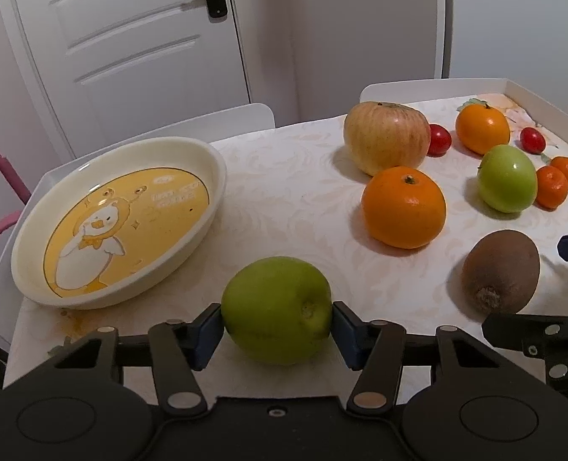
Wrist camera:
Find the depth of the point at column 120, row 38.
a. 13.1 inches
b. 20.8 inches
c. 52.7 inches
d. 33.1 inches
d
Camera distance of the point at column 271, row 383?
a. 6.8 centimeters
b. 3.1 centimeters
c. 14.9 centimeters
c
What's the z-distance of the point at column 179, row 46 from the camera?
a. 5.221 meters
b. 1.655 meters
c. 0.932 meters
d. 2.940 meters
c
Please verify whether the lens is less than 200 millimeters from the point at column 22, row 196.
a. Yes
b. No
b
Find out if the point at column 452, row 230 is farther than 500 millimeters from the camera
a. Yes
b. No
b
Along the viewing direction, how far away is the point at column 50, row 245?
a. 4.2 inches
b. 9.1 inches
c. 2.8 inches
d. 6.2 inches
b
